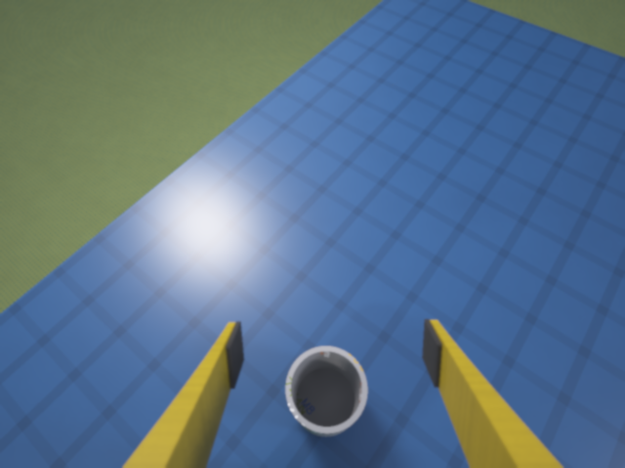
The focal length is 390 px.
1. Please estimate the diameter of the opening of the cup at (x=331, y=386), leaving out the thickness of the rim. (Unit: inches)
1.8 inches
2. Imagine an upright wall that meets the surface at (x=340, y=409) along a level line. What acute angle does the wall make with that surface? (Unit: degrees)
90°
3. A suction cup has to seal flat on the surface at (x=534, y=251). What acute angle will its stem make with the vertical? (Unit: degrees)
0°
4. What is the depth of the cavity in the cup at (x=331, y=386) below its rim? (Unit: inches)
2.1 inches
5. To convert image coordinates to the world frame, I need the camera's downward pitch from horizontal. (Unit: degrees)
60°
